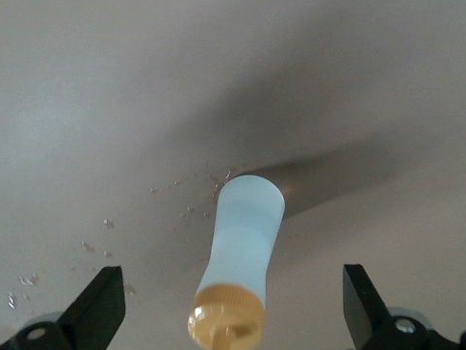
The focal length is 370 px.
If we only count the gripper's forward direction, how far is the bottle at (228, 311) from the fingertips? Give it in centimeters. No need to be exact. Tell me briefly.
8 cm forward.
To center the bottle at (228, 311) on the gripper's axis, what sideways and vertical motion is required? Give it in centimeters. No need to be exact. Tell me briefly.
Approximately 1 cm left and 7 cm down.
